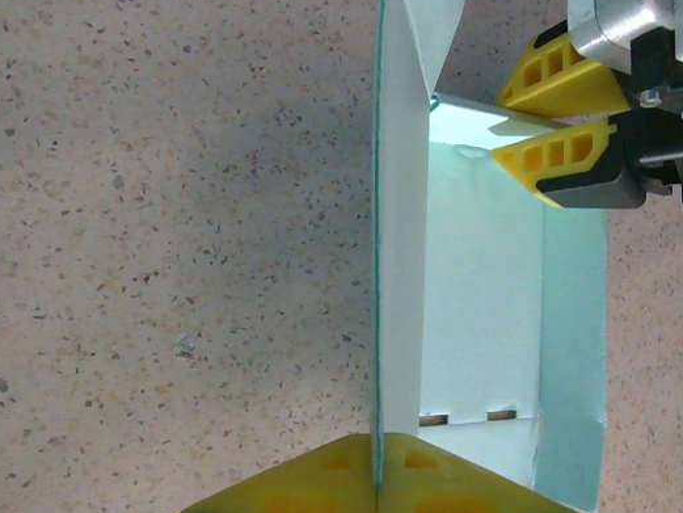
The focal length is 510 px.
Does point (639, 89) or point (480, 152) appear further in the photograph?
point (480, 152)

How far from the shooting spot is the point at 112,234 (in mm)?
205

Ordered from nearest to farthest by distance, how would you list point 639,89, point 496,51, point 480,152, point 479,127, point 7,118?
point 639,89 < point 7,118 < point 479,127 < point 480,152 < point 496,51

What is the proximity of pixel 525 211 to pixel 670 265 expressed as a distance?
14.3cm

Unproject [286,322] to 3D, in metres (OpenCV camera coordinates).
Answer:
(-0.024, 0.030, 0.231)

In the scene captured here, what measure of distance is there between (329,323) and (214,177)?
82mm

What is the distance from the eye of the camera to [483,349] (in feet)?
0.856

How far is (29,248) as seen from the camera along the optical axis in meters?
0.194

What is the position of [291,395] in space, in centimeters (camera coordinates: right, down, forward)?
(-2.2, 6.3, 23.0)

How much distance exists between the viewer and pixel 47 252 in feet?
0.644

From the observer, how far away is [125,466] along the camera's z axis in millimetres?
203

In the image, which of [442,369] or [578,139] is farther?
[442,369]

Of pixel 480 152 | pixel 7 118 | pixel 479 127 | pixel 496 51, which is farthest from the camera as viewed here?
pixel 496 51

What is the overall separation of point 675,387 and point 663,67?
0.931 ft

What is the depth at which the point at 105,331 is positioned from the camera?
0.664ft

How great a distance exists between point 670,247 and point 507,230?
15.2cm

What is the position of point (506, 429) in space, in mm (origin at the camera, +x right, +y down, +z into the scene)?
(88, 92, 264)

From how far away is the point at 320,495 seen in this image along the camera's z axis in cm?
7.0

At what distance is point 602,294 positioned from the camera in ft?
0.830

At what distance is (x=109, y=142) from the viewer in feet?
0.676

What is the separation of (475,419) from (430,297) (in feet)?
0.226

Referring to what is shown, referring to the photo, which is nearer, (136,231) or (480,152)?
(136,231)

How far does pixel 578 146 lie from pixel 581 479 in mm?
171
